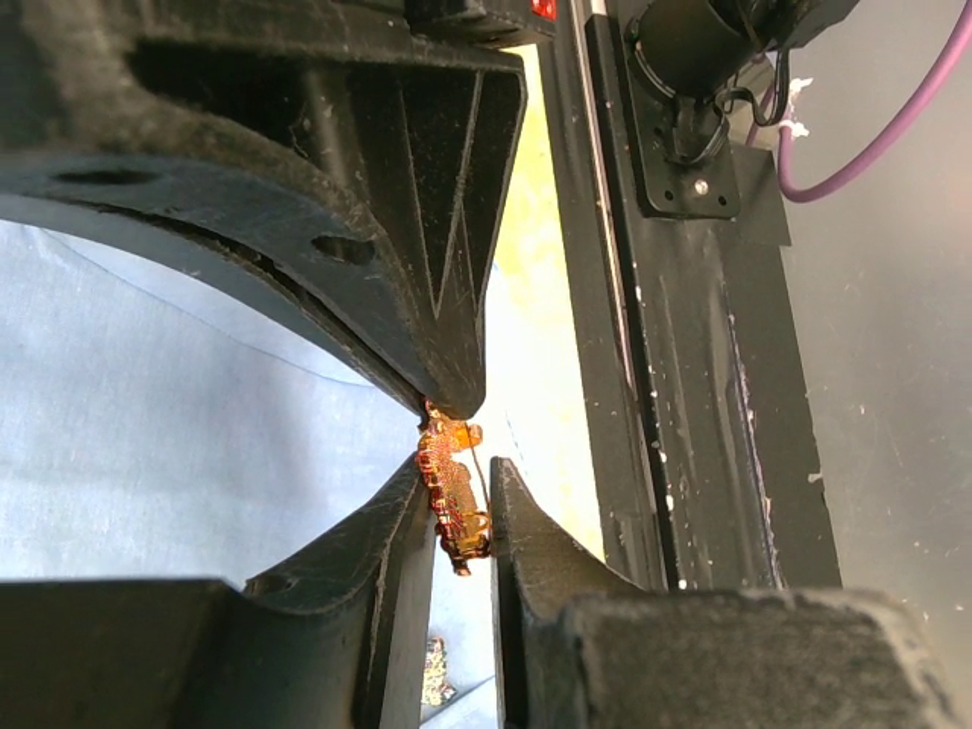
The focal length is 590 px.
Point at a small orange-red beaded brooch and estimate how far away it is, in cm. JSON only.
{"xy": [463, 527], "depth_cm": 12.6}
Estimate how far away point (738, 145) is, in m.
0.378
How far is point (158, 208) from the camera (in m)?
0.067
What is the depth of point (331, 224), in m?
0.070
